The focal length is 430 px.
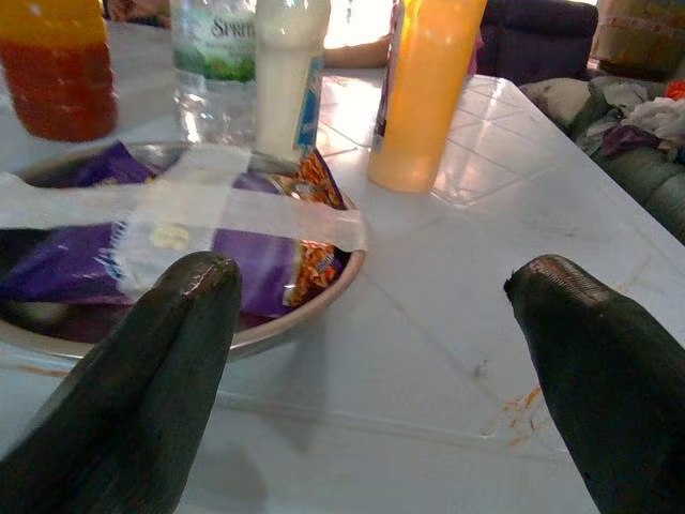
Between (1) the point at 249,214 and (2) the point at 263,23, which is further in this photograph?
(2) the point at 263,23

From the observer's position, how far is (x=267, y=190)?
0.708ft

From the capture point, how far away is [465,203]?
13.36 inches

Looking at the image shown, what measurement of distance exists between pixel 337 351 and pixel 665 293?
222mm

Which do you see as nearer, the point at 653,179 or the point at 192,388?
the point at 192,388

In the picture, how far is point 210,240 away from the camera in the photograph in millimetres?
175

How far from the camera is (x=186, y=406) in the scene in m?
0.073

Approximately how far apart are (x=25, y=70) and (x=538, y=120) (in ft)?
1.883

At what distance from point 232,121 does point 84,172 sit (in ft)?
0.377

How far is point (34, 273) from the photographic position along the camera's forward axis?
161 millimetres

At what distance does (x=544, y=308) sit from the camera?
0.287 feet

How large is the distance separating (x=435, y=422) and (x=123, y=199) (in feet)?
0.516

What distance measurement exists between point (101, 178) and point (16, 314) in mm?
74

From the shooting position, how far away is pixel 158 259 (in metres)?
0.167

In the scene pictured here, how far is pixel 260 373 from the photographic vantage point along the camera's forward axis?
17.3 centimetres

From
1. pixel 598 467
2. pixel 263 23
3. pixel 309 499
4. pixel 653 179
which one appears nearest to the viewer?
pixel 598 467

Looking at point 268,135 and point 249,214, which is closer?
point 249,214

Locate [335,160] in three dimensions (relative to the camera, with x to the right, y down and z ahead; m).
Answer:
(-0.007, -0.081, 0.375)

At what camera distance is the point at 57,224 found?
17.2cm

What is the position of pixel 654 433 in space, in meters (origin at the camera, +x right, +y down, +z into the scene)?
(0.044, 0.025, 0.062)

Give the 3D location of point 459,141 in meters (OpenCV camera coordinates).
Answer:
(0.127, -0.123, 0.476)

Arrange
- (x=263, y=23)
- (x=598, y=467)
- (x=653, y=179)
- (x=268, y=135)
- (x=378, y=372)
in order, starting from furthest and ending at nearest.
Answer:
(x=653, y=179)
(x=268, y=135)
(x=263, y=23)
(x=378, y=372)
(x=598, y=467)

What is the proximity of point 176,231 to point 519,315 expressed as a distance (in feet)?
0.438
